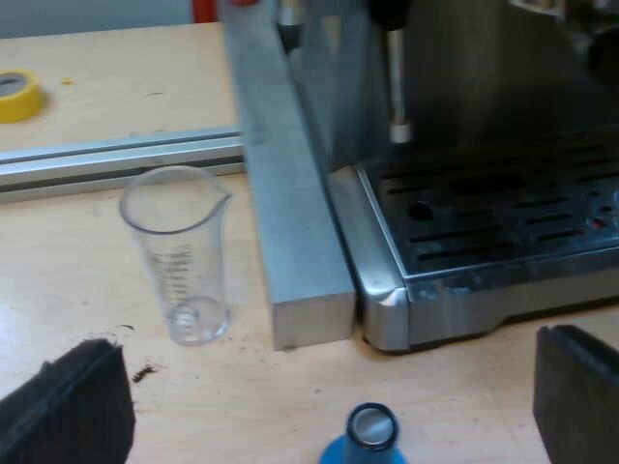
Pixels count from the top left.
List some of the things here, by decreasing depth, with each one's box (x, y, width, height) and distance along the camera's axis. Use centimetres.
1. yellow tape roll: [0, 70, 44, 53]; 54.0 cm
2. metal bar: [0, 128, 243, 75]; 46.8 cm
3. silver espresso machine: [223, 0, 396, 353]; 43.4 cm
4. metal bar: [220, 0, 135, 349]; 35.2 cm
5. clear plastic measuring cup: [119, 166, 112, 179]; 34.8 cm

